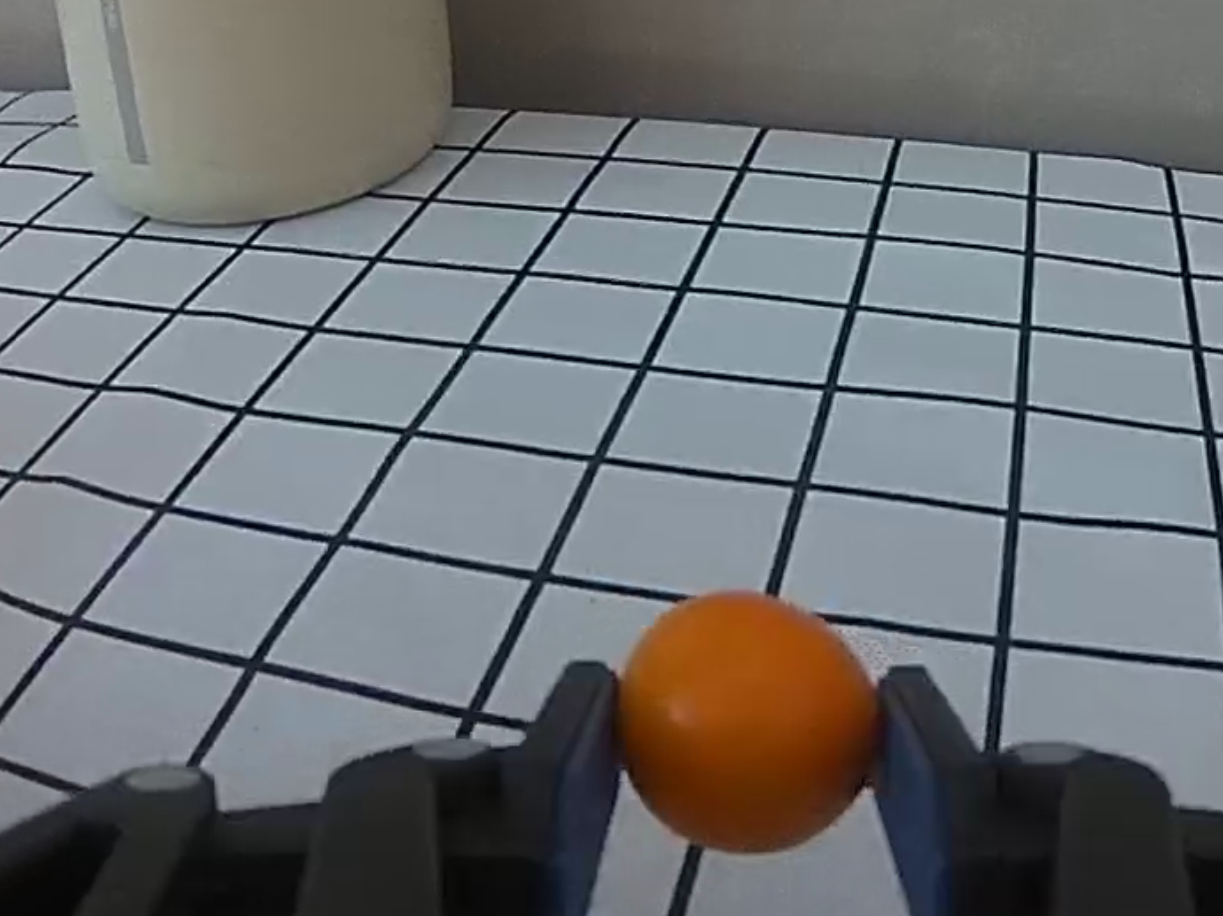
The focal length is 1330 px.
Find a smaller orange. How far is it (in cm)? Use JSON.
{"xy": [747, 718], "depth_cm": 12.8}
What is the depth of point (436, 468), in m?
0.295
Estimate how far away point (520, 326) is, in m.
0.345
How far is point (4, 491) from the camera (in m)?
0.282
